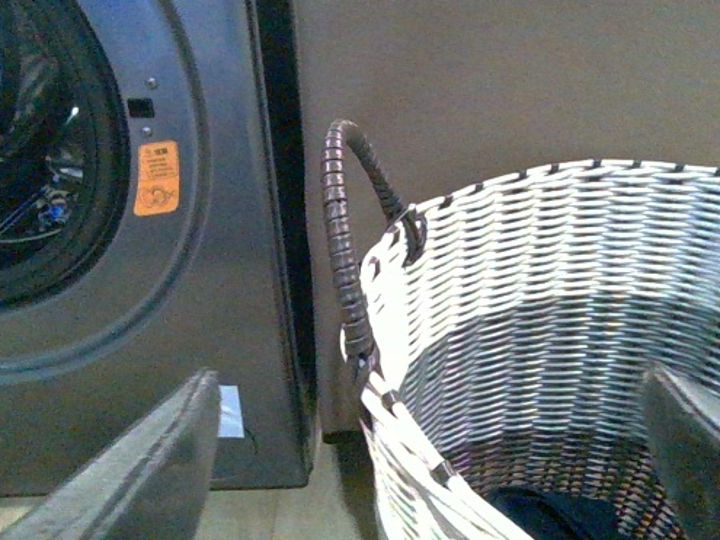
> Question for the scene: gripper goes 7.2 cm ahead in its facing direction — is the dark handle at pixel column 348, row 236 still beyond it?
yes
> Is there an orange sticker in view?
Yes, there is an orange sticker on the front of the machine.
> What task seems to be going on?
The gripper seems to be handling laundry at a basket beside a washing machine.
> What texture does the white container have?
Woven
